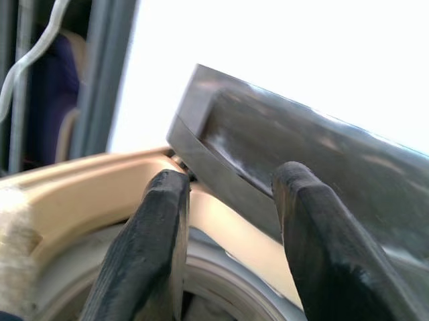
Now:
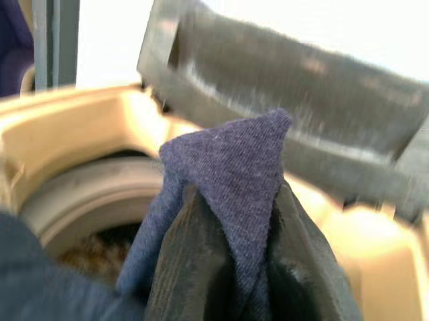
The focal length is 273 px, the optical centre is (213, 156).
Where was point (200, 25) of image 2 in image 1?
[232, 104]
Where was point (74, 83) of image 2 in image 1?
[108, 134]
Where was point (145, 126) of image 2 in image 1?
hidden
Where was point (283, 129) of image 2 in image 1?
moved
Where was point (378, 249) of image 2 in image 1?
out of view
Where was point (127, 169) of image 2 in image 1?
hidden
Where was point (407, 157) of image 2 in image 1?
out of view
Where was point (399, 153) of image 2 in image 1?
out of view
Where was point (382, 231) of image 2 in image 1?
out of view
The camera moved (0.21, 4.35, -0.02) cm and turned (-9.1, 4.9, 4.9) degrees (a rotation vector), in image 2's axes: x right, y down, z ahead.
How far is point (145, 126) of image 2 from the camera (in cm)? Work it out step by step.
Match in image 1: hidden, so can't triangulate
Depth ≈ 41.9 cm
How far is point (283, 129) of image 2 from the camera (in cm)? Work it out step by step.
Match in image 1: it moved, so can't triangulate
Depth ≈ 7.3 cm
